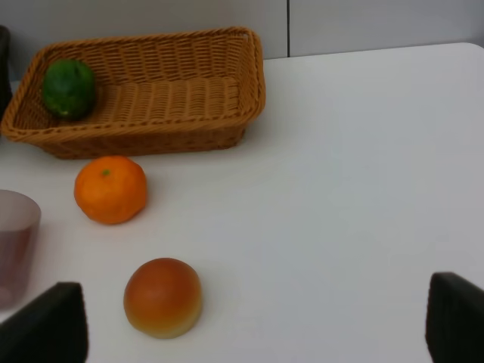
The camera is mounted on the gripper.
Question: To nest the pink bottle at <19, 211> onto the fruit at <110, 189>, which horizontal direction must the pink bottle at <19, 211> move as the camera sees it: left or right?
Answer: Right.

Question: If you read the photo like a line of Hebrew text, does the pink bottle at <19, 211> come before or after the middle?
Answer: After.

